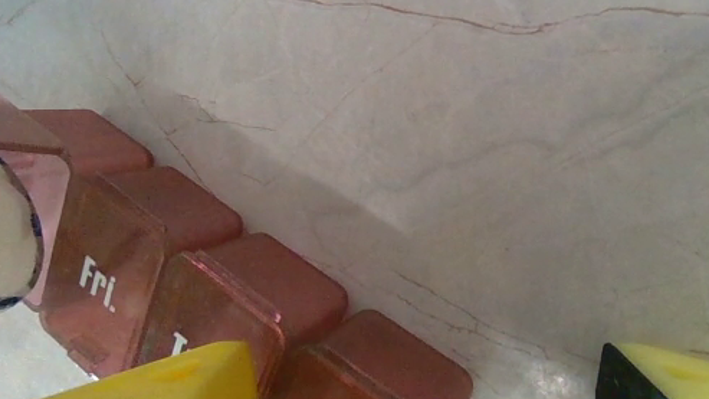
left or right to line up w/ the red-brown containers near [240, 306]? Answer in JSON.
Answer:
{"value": "left"}
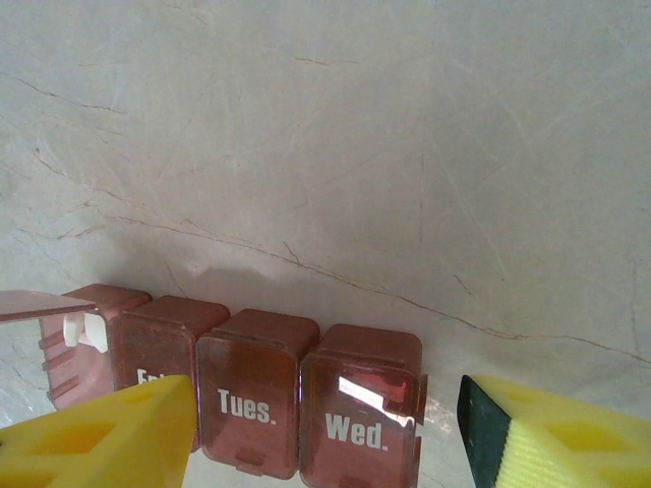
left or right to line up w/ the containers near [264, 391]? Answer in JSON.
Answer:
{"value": "left"}
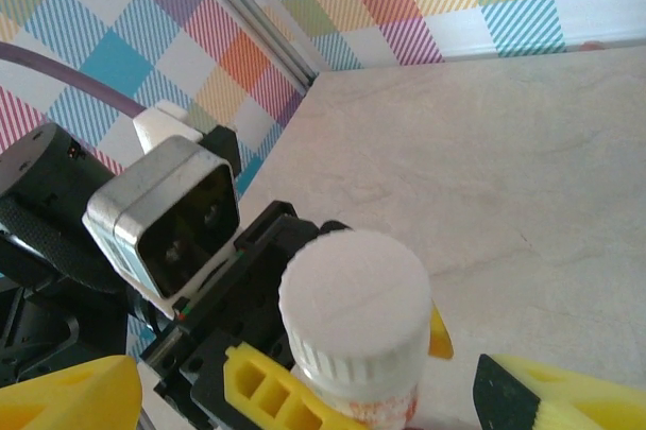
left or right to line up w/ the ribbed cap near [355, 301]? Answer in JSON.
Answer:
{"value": "right"}
